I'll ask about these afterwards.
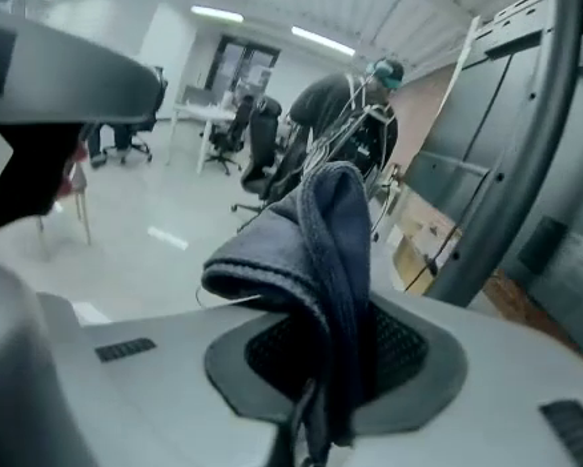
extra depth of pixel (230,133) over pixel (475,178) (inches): 85.7
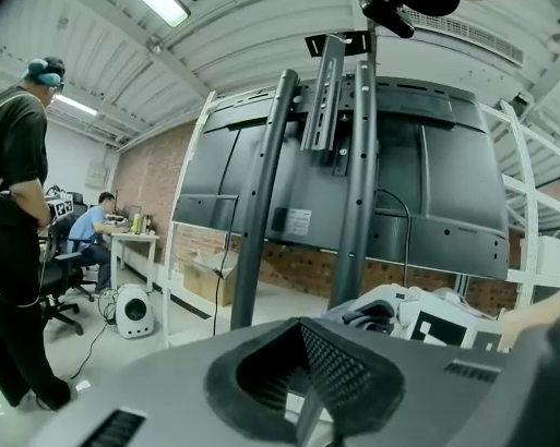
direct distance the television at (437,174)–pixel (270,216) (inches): 17.1
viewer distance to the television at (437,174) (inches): 11.6
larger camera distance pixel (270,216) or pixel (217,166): pixel (217,166)
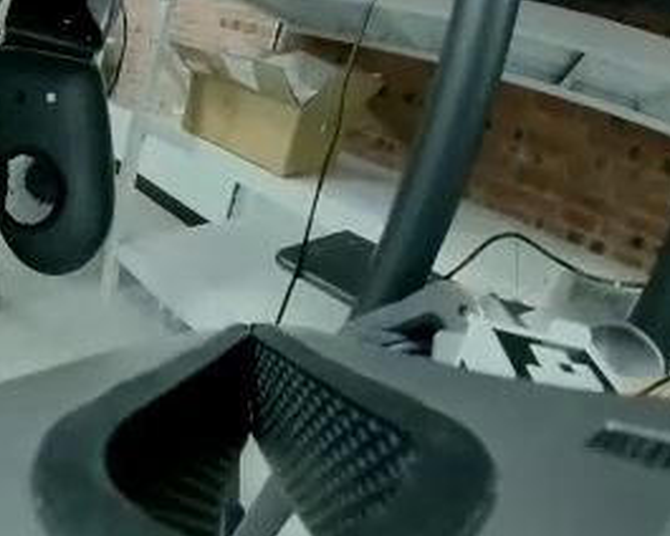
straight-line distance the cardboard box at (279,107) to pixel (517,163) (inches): 31.7
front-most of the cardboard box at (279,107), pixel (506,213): cardboard box at (279,107)
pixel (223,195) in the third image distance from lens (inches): 63.3
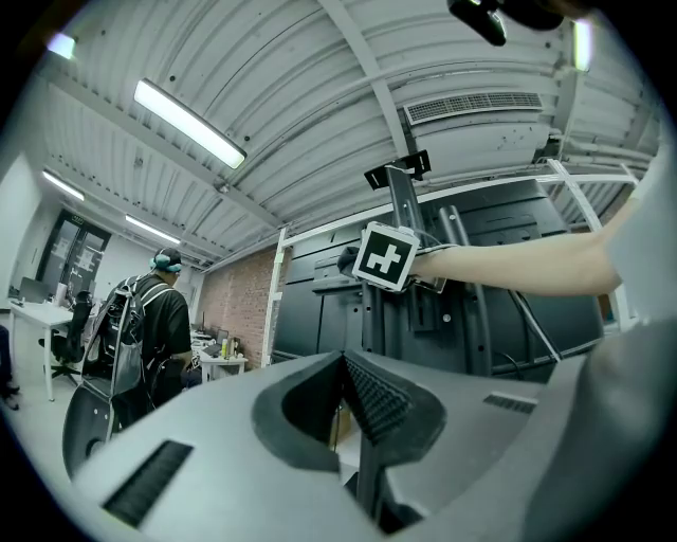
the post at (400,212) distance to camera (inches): 16.9
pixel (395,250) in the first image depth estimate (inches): 37.2
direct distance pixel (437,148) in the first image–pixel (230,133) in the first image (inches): 101.2
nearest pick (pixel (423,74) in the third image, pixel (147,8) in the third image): pixel (423,74) in the third image
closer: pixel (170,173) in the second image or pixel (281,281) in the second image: pixel (281,281) in the second image
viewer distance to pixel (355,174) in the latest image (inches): 65.2
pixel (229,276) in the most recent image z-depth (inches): 125.3
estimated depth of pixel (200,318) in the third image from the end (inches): 61.6
